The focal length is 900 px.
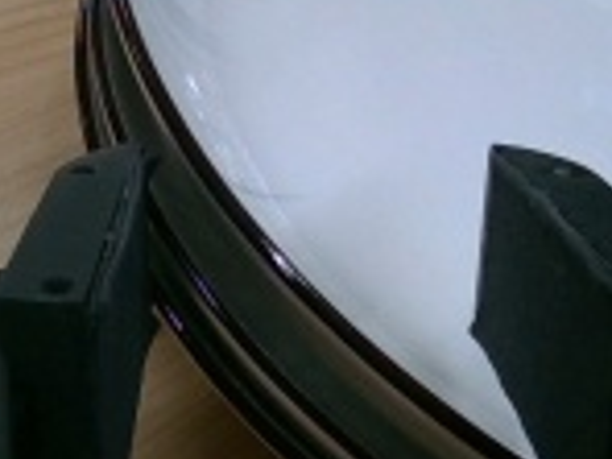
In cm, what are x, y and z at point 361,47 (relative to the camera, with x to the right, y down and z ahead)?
(1.1, -3.5, 17.3)

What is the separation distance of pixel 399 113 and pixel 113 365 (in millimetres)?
105

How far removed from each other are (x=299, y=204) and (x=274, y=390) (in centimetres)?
4.5

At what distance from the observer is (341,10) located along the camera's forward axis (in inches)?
6.83

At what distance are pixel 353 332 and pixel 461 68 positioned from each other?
0.350 ft

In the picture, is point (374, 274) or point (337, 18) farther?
point (337, 18)

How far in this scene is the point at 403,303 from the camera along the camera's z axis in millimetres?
141

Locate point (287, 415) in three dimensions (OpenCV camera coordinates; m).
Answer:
(-0.002, 0.022, 0.108)

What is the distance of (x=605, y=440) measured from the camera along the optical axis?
0.241 feet

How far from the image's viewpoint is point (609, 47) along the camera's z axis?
19.9 centimetres

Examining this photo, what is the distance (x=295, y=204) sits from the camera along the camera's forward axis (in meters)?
0.145

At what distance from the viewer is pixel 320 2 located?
17.2cm

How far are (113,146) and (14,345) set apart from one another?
33 millimetres

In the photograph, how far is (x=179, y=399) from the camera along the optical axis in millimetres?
141

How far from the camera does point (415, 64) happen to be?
176mm

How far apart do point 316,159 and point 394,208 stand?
0.016 metres

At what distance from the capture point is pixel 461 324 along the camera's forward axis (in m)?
0.143

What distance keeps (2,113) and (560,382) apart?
114 millimetres

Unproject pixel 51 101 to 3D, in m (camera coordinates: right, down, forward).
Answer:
(-0.047, -0.024, 0.163)
